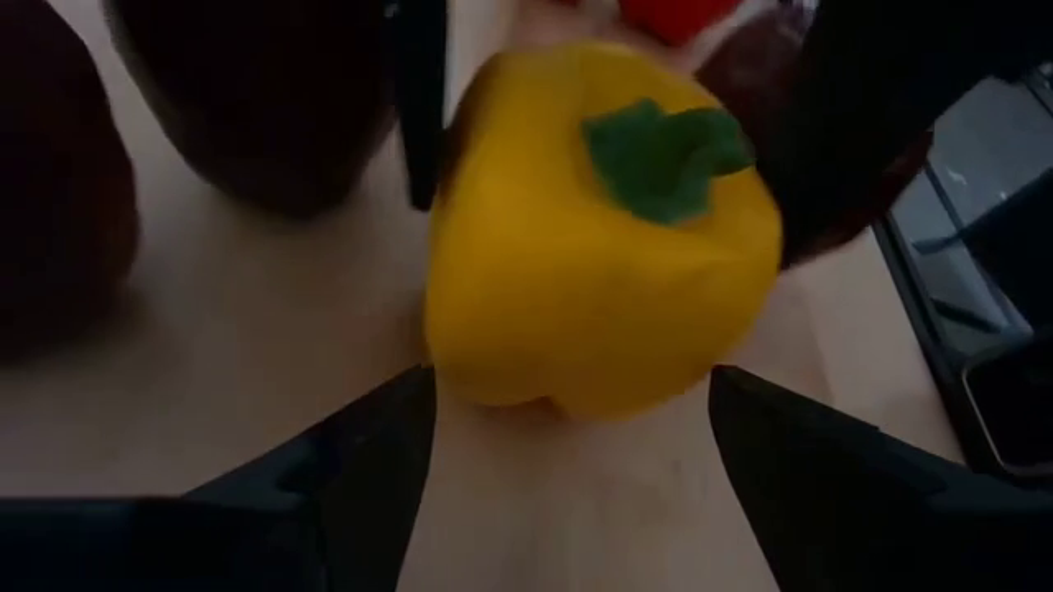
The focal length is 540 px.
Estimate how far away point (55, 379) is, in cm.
11.4
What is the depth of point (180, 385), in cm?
12.1
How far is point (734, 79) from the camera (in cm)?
14.8
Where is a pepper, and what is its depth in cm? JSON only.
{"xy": [609, 231], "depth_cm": 9.4}
